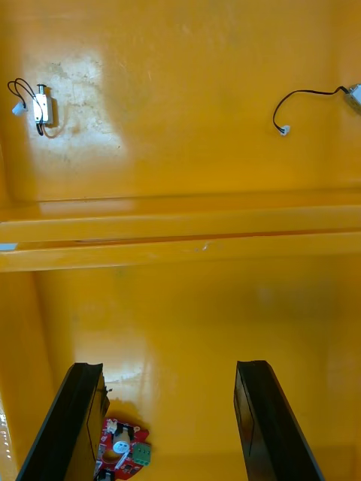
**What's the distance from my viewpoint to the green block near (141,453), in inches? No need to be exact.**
About 11 in from the camera.

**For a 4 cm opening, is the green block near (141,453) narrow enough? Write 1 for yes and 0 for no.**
1

